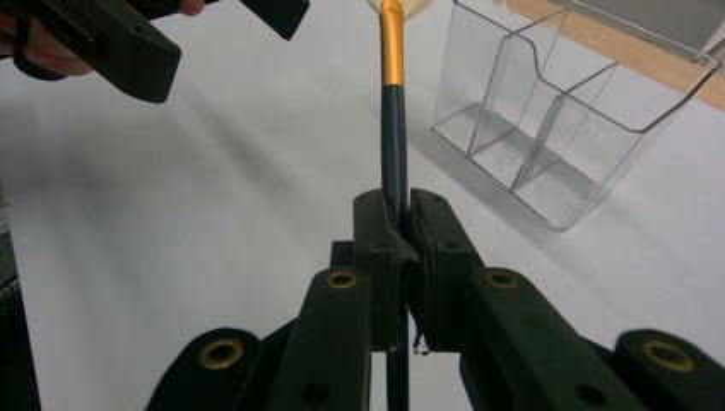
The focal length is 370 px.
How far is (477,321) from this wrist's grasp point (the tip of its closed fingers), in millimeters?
49

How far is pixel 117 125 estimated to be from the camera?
30.2cm

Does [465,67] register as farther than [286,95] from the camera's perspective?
No

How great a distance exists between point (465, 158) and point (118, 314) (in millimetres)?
248

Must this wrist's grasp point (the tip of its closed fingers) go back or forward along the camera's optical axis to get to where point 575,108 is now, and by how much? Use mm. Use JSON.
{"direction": "forward", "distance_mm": 75}

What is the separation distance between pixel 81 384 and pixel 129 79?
16.4 cm

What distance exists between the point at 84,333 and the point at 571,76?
329 millimetres

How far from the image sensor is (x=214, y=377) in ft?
0.17

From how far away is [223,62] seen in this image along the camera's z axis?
355 millimetres

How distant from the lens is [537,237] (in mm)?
240

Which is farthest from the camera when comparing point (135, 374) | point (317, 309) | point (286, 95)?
point (286, 95)

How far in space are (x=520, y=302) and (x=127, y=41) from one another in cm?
12.4

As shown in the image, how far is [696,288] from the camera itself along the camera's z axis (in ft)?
0.71

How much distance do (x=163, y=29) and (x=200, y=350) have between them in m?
0.43

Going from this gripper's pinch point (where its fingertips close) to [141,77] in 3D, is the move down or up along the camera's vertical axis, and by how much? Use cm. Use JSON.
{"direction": "up", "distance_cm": 4.6}

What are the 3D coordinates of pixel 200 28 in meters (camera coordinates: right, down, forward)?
(-0.170, -0.187, 0.391)

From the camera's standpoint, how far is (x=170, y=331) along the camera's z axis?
203 millimetres

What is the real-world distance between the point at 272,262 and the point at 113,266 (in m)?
0.10

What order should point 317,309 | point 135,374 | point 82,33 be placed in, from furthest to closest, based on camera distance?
point 135,374, point 82,33, point 317,309

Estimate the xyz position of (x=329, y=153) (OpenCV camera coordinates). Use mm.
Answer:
(-25, -40, 285)

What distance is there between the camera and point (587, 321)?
20.6 cm

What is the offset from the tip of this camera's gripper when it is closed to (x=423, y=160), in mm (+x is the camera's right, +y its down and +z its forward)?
(37, -40, 168)

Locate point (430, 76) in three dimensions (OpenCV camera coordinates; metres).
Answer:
(0.063, -0.120, 0.345)

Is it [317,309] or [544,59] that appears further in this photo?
[544,59]

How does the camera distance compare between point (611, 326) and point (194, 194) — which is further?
point (194, 194)

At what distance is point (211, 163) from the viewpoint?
0.28m

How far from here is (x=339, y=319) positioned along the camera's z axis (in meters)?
0.06
